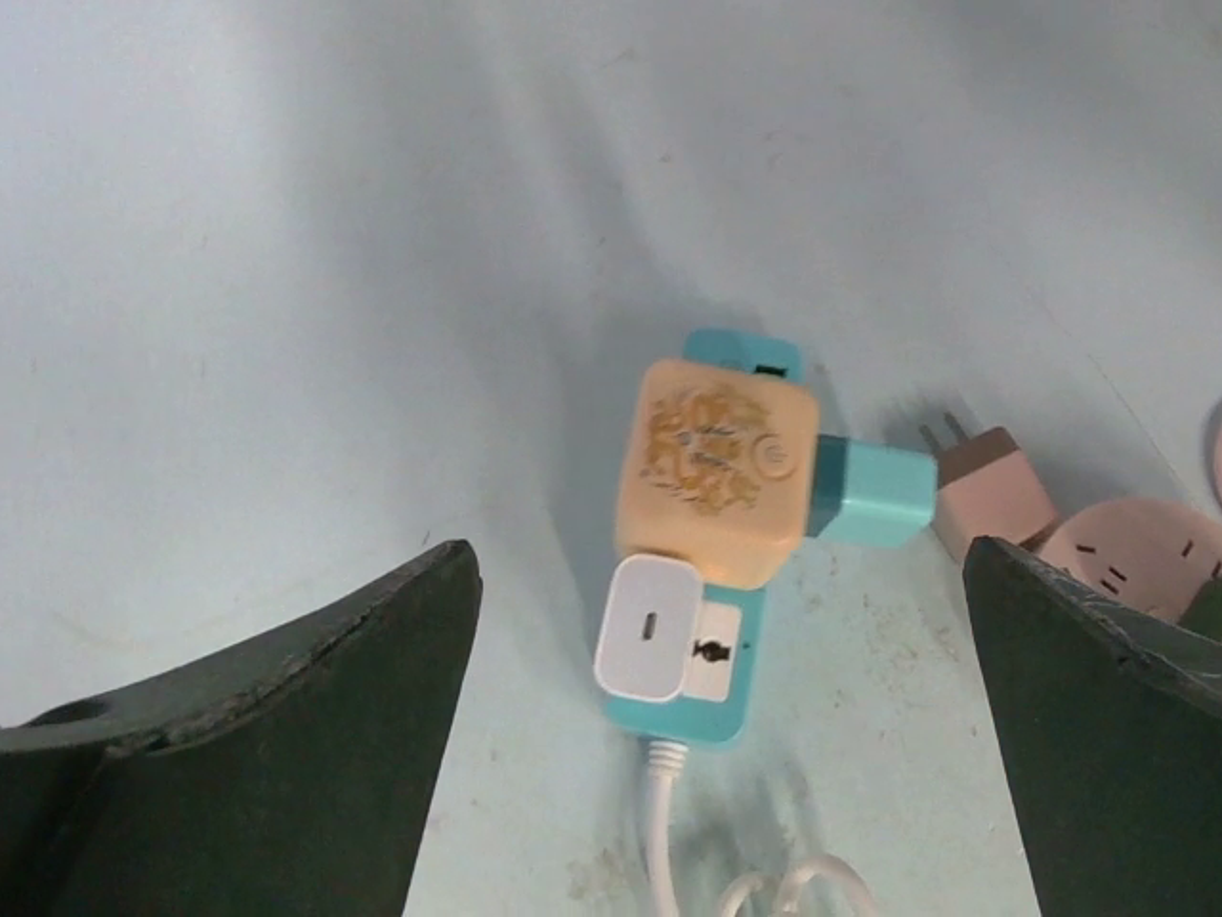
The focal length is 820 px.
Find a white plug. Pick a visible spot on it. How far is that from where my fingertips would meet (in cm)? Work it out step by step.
Where the fingertips would meet: at (721, 558), depth ≈ 14.9 cm
White plug: at (653, 600), depth ≈ 24.9 cm
Forward = object depth - fingertip depth = 24.9 - 14.9 = 10.0 cm
Right of the fingertips ≈ -2.2 cm
Down from the fingertips ≈ 2.5 cm
Total distance = √(forward² + right² + down²) = √(10.0² + (-2.2)² + 2.5²) = 10.5 cm
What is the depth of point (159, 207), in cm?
37.8
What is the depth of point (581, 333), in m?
0.365
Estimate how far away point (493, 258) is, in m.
0.377
